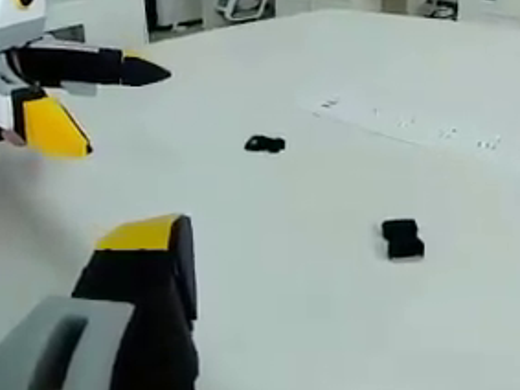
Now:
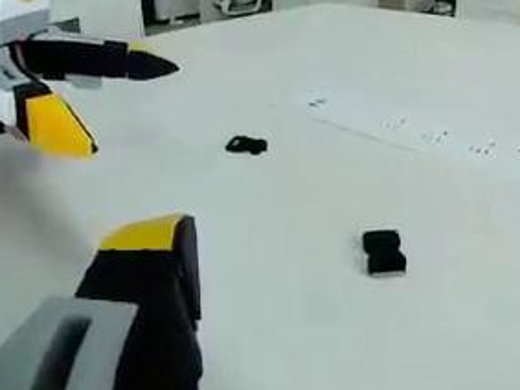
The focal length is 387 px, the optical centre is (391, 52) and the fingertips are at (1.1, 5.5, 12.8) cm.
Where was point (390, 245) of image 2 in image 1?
[408, 232]
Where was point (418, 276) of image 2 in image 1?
[431, 263]
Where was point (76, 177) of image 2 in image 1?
[73, 180]
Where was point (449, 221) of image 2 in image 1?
[460, 211]
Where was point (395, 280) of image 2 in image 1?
[411, 265]
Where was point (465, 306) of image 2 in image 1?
[477, 287]
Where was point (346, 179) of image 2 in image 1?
[360, 174]
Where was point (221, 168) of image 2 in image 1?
[239, 166]
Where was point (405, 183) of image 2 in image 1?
[417, 177]
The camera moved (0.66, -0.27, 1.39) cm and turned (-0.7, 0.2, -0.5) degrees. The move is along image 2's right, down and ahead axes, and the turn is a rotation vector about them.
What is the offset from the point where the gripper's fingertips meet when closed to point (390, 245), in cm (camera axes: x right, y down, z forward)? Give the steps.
In image 1: (408, 232)
Lens distortion: too large to triangulate
Estimated depth ≈ 18.3 cm
Right of the camera ≈ 0.0 cm
Down from the camera ≈ 10.0 cm
Offset = (right, down, depth) − fingertips = (0.0, 10.0, 18.3) − (1.1, 5.5, 12.8) = (-1.1, 4.5, 5.5) cm
Between the fingers? no
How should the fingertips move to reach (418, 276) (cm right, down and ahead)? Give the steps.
In image 1: (431, 263)
Lens distortion: too large to triangulate
Estimated depth ≈ 16.8 cm
Right of the camera ≈ 1.3 cm
Down from the camera ≈ 11.1 cm
Offset = (right, down, depth) − fingertips = (1.3, 11.1, 16.8) − (1.1, 5.5, 12.8) = (0.2, 5.6, 4.0) cm
Between the fingers? no
